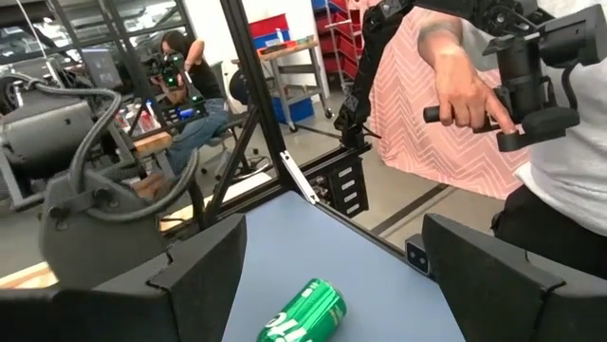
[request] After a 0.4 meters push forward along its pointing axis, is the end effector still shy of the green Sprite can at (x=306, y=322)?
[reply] nope
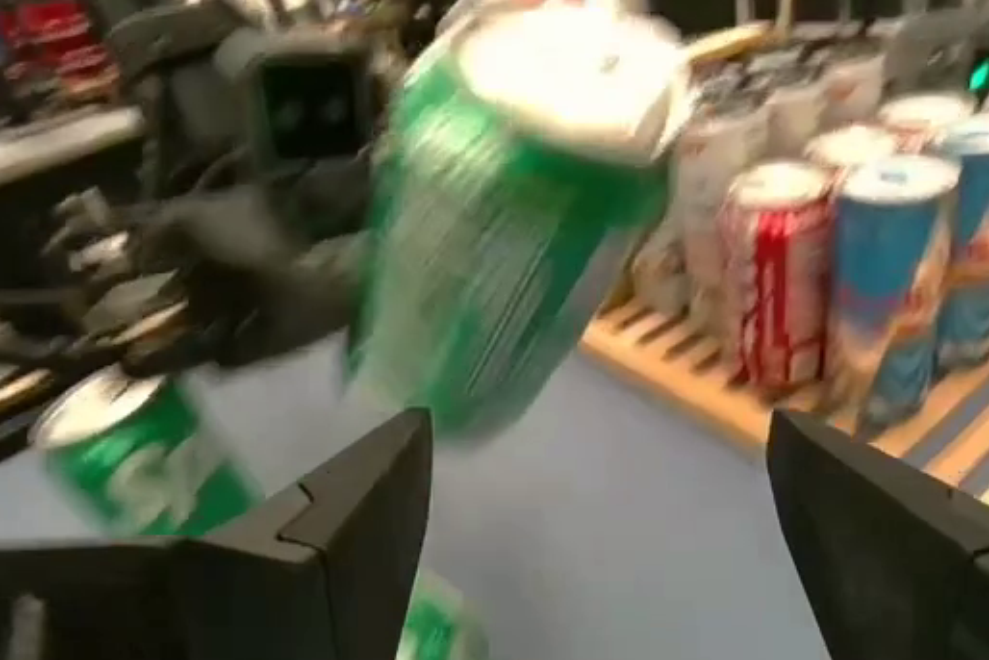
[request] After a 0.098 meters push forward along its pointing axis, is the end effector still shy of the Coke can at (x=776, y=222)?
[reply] yep
